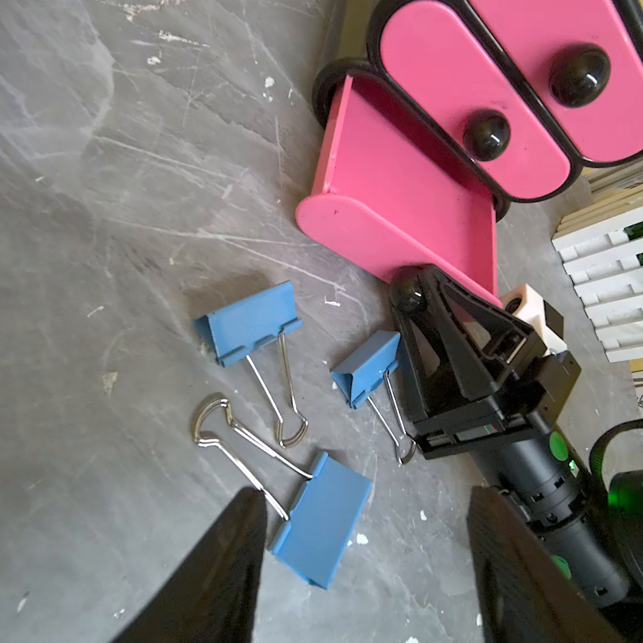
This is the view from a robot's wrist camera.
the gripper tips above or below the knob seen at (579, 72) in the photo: Below.
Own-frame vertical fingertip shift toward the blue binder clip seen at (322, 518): Down.
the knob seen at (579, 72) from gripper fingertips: 23 cm.
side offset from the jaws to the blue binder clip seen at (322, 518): 2 cm left.
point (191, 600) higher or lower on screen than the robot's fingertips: Lower.
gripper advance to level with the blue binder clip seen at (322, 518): 6 cm.
